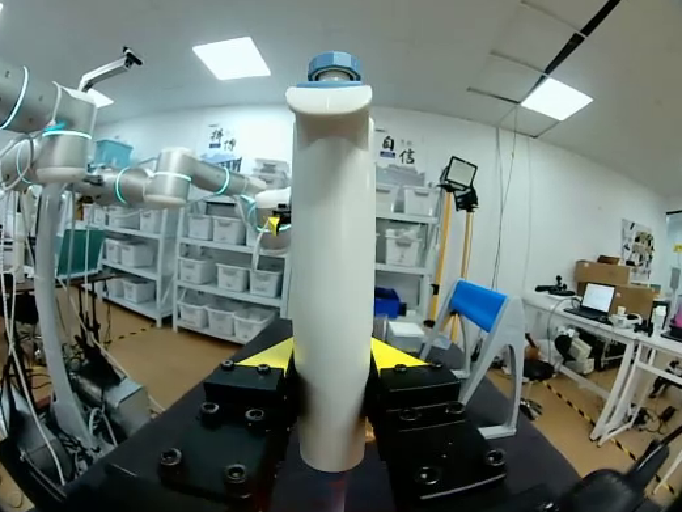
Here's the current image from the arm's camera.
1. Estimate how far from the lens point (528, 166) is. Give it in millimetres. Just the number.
2570
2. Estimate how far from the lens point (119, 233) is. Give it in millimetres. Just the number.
2771
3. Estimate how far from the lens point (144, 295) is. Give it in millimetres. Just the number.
2608
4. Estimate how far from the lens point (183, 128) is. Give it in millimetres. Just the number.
2863
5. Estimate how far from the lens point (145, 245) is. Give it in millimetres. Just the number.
2627
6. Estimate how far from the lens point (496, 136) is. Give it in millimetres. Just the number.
2584
